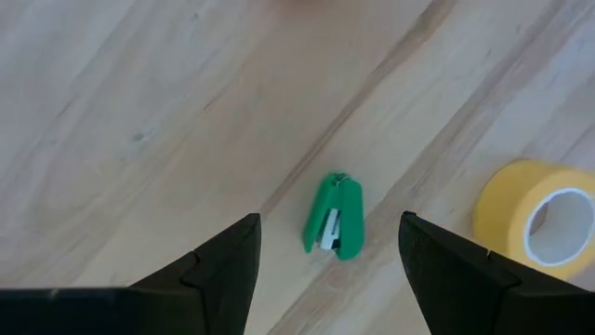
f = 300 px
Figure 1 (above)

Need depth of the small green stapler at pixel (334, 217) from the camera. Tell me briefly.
Approximately 137 millimetres.
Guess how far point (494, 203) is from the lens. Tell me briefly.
Close to 156 millimetres.
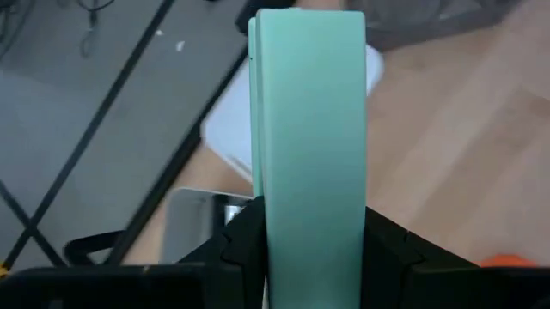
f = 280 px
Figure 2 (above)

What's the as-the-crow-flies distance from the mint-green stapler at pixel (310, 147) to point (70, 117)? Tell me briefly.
~2112 millimetres
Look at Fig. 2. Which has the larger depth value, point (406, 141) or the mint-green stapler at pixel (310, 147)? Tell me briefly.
Point (406, 141) is more distant.
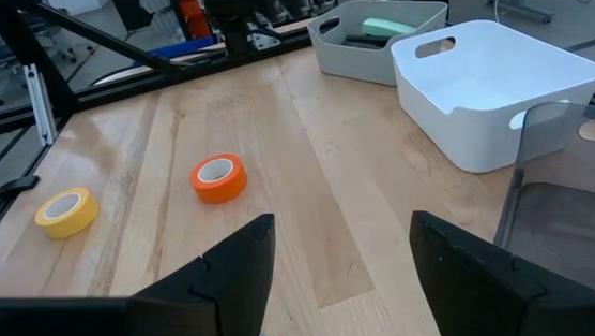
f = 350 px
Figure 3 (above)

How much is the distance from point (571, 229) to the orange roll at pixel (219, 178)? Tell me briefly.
approx 334 millimetres
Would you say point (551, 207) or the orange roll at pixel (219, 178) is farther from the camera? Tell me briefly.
The orange roll at pixel (219, 178) lies farther out.
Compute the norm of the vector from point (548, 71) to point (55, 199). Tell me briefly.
About 583 millimetres, straight-line.
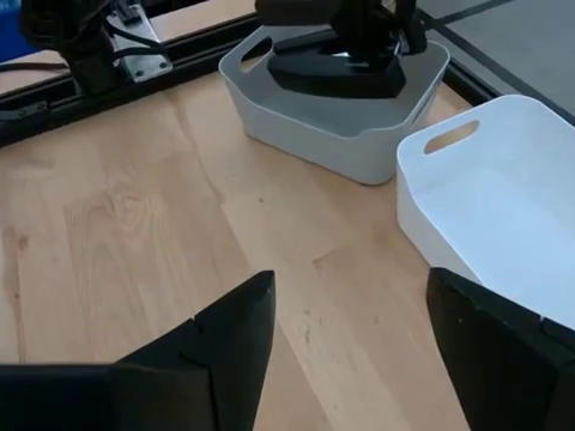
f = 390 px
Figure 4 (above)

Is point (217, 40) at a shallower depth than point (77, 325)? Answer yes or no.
No
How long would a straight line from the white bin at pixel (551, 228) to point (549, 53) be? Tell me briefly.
Close to 2064 millimetres.
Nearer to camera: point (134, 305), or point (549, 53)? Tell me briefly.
Point (134, 305) sits closer.
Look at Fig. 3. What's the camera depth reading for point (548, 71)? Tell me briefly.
Somewhere near 355 millimetres.
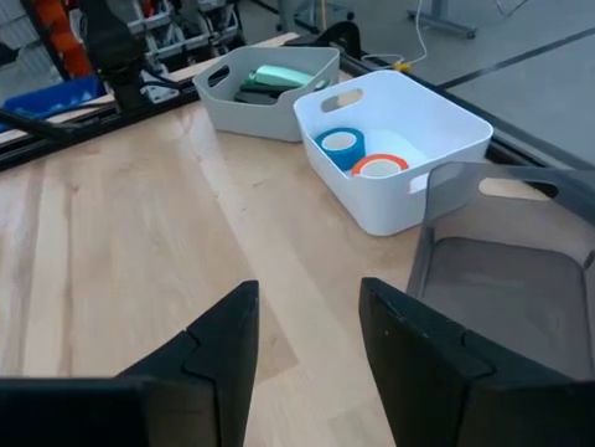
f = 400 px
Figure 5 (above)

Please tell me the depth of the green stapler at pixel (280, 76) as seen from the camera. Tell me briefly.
Around 615 millimetres.
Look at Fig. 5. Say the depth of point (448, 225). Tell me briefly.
It's 391 millimetres away.
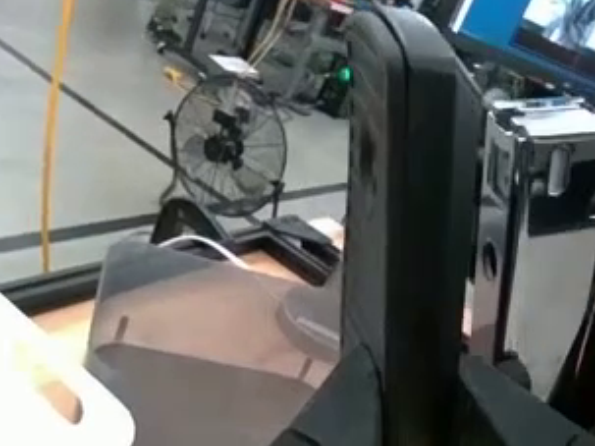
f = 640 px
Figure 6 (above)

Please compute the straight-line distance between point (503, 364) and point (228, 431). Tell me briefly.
It's about 346 millimetres.
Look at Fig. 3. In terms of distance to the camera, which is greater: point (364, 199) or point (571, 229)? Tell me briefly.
Point (364, 199) lies farther out.
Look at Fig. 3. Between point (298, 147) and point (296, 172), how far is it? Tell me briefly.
About 49 millimetres apart.
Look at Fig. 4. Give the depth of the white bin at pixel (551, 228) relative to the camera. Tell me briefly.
Around 324 millimetres.
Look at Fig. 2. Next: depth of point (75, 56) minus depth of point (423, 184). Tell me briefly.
1409 millimetres farther.
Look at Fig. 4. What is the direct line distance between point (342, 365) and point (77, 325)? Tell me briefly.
approx 217 millimetres
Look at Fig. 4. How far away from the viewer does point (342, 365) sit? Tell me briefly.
Approximately 282 millimetres.
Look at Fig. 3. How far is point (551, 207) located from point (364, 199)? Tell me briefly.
About 165 millimetres, straight-line.
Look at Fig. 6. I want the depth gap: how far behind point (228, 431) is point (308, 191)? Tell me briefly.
Estimated 2852 millimetres.
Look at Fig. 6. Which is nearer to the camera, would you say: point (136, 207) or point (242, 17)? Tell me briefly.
It's point (136, 207).
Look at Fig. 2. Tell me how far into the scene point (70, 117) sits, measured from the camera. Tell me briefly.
Maybe 1721 millimetres.
